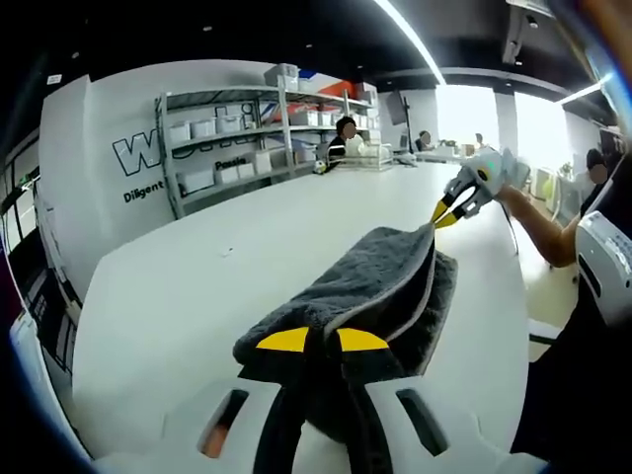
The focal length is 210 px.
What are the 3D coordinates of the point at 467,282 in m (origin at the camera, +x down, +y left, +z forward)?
(0.074, -0.236, 0.269)

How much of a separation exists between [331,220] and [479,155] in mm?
411

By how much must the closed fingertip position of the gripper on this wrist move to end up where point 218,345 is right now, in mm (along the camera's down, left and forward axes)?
(91, 130, 99)

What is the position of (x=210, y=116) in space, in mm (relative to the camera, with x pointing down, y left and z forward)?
(-1610, 1465, 2185)

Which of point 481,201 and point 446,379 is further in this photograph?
point 481,201

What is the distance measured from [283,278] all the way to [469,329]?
0.983 ft

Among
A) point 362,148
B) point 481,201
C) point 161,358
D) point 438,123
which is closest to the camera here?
point 161,358

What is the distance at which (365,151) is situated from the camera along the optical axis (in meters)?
1.325

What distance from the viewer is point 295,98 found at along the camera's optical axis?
285.5 centimetres

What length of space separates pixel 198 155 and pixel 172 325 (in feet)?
8.638

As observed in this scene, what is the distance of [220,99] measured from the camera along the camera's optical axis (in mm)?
2060

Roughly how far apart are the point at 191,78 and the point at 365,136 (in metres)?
3.908

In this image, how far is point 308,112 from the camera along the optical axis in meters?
2.788

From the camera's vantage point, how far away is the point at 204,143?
2.227 meters

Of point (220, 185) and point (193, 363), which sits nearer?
point (193, 363)

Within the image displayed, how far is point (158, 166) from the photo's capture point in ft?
5.941

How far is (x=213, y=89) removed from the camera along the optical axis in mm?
1635

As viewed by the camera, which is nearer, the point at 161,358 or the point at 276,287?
the point at 161,358

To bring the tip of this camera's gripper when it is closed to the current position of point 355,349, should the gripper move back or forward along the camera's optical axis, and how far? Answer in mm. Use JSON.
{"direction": "back", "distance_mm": 43}

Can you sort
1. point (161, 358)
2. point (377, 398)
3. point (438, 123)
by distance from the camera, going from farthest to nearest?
point (438, 123) > point (161, 358) > point (377, 398)

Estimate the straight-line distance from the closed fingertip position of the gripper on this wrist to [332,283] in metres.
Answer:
0.146

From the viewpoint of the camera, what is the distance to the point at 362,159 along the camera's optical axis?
4.486 ft

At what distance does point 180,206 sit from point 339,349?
2150 millimetres

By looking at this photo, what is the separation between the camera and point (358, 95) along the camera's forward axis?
4.242 meters

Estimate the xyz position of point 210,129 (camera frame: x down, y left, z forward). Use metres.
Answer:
(-1.198, 1.231, 1.903)

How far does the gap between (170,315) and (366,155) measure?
1380 mm

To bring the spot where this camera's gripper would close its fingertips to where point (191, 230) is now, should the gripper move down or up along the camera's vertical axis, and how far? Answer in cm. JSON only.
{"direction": "up", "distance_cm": 7.2}
